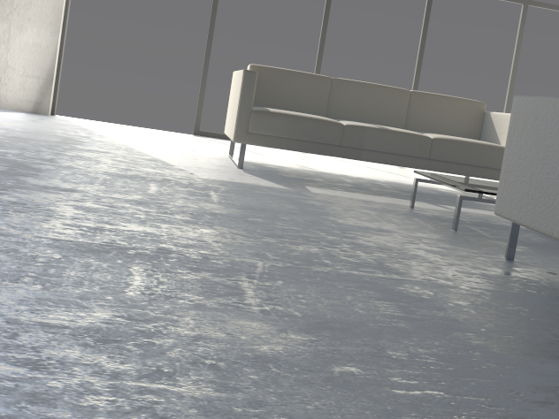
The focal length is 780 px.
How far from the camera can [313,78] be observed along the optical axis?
528 centimetres

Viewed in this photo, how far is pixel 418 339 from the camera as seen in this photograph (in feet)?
5.41

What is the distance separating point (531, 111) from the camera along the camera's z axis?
2629mm

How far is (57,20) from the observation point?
669 centimetres

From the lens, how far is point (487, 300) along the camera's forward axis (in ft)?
6.96

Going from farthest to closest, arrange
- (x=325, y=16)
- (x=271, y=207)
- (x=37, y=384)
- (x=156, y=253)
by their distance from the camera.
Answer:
(x=325, y=16), (x=271, y=207), (x=156, y=253), (x=37, y=384)

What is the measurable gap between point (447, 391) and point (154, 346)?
1.66 ft

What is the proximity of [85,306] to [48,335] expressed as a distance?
7.6 inches

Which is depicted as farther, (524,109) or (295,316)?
(524,109)

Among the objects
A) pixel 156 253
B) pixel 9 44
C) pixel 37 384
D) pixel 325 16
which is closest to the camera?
pixel 37 384

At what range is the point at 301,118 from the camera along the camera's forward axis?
15.4 ft

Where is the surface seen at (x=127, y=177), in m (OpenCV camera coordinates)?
(-0.68, -0.15, 3.53)

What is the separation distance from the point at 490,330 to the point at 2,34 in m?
5.88

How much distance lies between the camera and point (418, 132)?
5235 millimetres

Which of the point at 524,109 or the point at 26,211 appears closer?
the point at 26,211

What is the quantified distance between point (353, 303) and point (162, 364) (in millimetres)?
683

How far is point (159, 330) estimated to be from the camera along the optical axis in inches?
57.3

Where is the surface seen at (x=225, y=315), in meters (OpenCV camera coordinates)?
(-0.11, 0.21, 1.61)

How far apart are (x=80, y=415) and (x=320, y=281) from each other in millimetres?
1056

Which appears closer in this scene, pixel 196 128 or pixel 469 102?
pixel 469 102

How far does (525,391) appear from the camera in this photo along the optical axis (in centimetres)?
142

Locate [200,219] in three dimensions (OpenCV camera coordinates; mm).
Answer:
(-270, 34, 2703)

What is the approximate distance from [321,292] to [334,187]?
2549 millimetres
